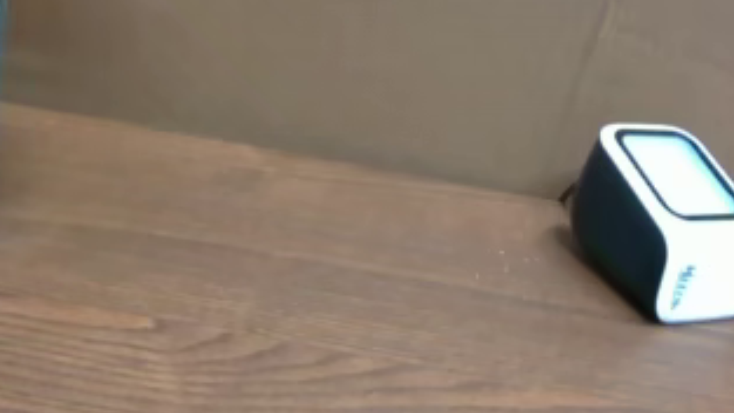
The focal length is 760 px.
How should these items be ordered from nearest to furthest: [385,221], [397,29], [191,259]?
[191,259], [385,221], [397,29]

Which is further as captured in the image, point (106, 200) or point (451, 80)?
point (451, 80)

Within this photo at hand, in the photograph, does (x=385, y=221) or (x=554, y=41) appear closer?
(x=385, y=221)

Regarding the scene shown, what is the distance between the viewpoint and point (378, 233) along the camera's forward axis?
527mm

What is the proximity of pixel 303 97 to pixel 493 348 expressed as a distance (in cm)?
27.8

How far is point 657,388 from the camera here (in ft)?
1.42

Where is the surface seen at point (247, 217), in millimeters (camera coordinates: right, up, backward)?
(-82, -7, -514)

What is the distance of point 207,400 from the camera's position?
0.35 meters

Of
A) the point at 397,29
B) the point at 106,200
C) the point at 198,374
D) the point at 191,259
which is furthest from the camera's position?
the point at 397,29

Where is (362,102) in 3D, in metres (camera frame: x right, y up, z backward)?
(-0.005, 0.083, -0.618)

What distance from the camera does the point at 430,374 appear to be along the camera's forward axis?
1.315ft

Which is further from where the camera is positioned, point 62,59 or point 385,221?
point 62,59

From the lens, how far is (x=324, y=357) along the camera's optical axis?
0.39 meters

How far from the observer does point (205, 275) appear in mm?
439

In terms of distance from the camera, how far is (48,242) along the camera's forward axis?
434 millimetres

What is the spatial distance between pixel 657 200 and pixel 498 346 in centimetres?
14.6

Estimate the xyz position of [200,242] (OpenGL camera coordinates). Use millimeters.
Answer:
(-105, -23, -470)

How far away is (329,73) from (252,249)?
0.19 m

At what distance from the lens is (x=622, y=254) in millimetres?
519

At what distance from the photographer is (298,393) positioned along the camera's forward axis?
365mm

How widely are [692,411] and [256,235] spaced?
0.900ft

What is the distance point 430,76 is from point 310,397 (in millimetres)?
321

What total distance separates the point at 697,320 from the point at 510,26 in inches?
9.73
